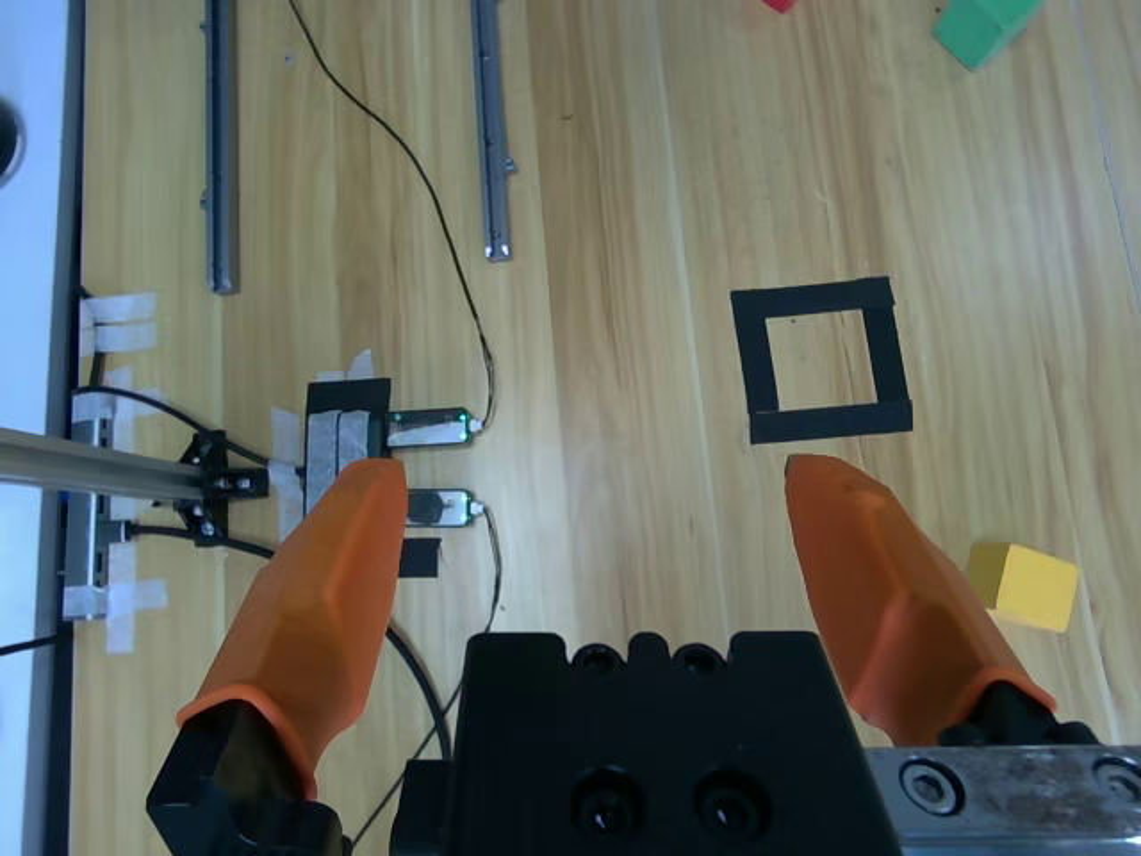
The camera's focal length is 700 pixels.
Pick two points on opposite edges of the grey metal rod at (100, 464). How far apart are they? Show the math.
Actual size ~ 2.3 cm
Opposite edges: (95, 493), (104, 447)
Apparent size = sqrt((104 - 95)**2 + (493 - 447)**2) = 47 px
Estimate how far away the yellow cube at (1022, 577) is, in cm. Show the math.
Actual size ~ 4.0 cm
Opposite edges: (1010, 620), (1030, 550)
Apparent size = sqrt((1030 - 1010)**2 + (620 - 550)**2) = 73 px
Depth = focal length * actual size / apparent size = 700 * 4.0 / 73 = 38.4 cm
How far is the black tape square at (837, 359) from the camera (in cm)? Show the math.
Actual size ~ 10.1 cm
Opposite edges: (743, 369), (901, 353)
Apparent size = sqrt((901 - 743)**2 + (369 - 353)**2) = 159 px
Depth = focal length * actual size / apparent size = 700 * 10.1 / 159 = 44.5 cm
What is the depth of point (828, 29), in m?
0.481
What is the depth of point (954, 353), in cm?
44.3
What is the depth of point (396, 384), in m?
0.460
